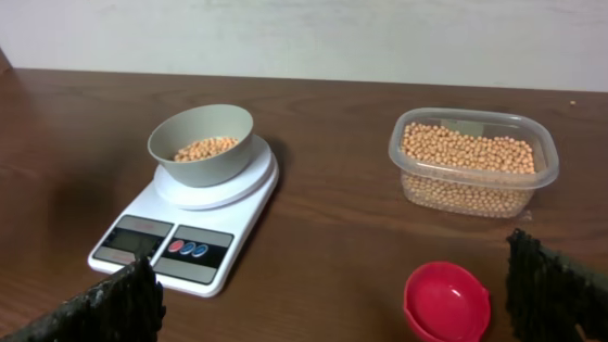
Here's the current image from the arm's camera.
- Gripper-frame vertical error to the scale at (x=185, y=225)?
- down 15.1 cm
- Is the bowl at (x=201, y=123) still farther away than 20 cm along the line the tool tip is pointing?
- yes
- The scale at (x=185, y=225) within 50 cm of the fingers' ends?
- yes
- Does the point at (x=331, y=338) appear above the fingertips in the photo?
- no
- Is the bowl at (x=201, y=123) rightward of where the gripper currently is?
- no
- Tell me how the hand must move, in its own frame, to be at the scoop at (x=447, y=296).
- right 10.4 cm / down 16.0 cm / forward 14.7 cm
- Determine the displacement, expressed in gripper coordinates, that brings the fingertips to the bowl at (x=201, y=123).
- left 15.7 cm / down 7.9 cm / forward 35.3 cm
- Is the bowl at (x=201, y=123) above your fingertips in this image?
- yes
